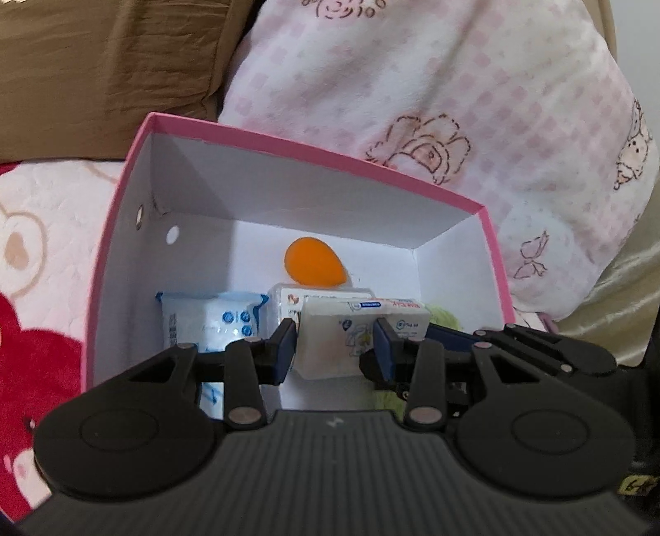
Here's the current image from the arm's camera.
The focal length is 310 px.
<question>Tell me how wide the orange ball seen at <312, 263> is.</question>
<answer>47 mm</answer>
